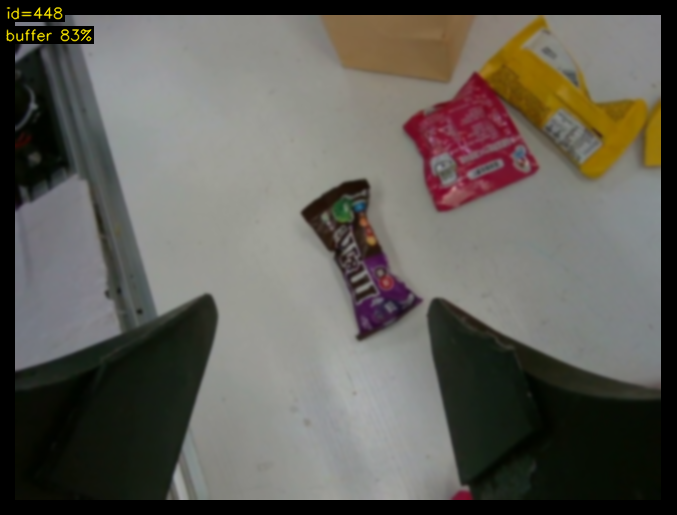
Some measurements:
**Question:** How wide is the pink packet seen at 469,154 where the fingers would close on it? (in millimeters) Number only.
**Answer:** 84

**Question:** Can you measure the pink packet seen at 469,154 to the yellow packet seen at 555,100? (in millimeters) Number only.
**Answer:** 74

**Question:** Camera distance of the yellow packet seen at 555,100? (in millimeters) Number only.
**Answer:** 307

